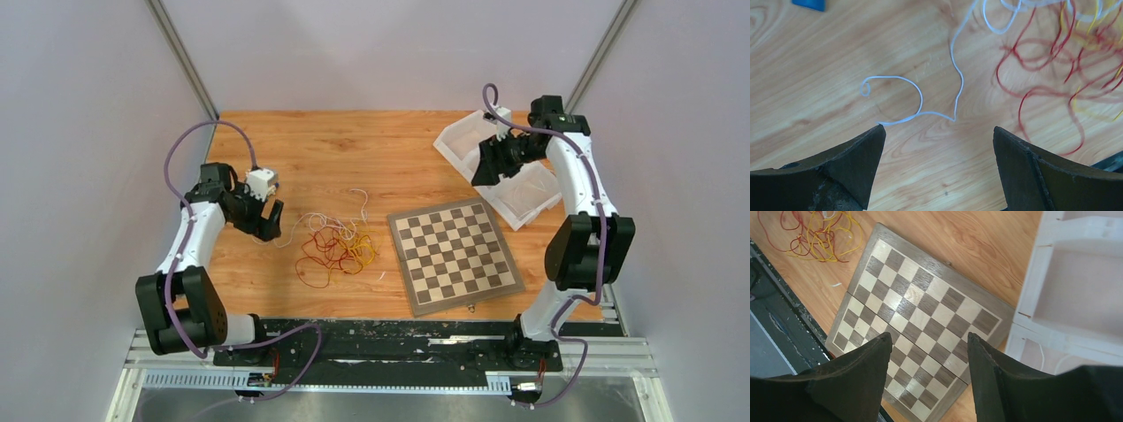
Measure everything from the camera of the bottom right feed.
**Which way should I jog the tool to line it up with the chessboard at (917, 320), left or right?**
left

